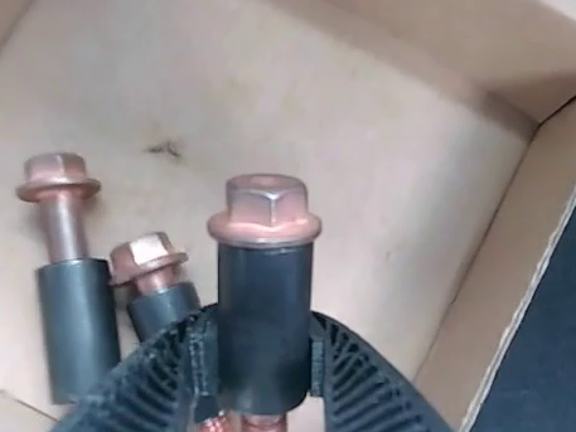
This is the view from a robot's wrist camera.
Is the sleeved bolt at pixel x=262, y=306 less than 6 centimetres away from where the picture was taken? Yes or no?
no
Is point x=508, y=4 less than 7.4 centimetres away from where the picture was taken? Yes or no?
no
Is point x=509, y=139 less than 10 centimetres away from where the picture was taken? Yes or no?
no
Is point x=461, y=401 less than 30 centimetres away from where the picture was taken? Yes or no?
yes
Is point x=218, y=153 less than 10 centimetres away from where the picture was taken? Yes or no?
no
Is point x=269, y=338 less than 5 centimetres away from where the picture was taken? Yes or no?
no
